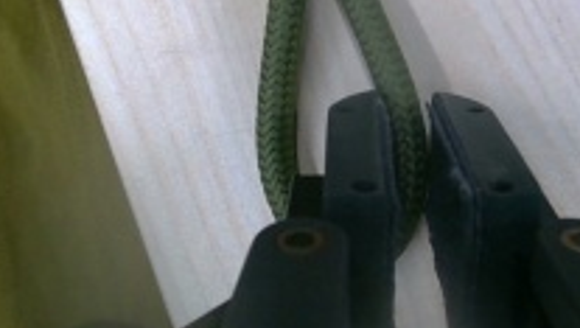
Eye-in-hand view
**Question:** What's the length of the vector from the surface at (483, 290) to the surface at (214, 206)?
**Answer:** approx. 68 millimetres

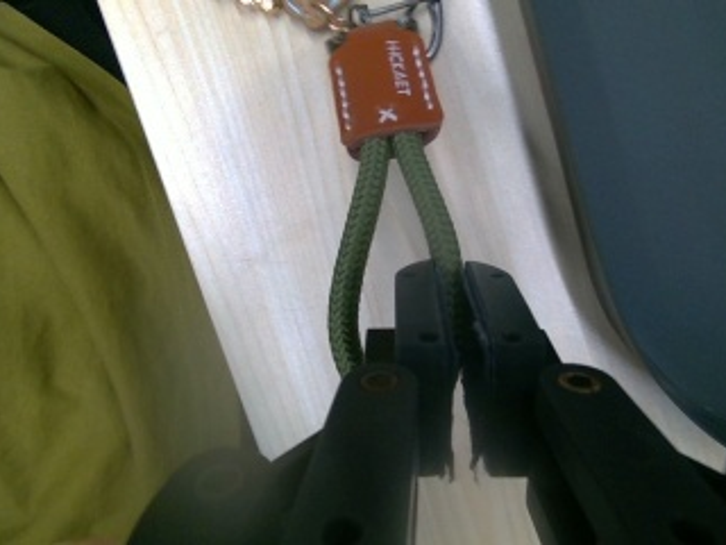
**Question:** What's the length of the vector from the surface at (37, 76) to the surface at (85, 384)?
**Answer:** approx. 141 millimetres

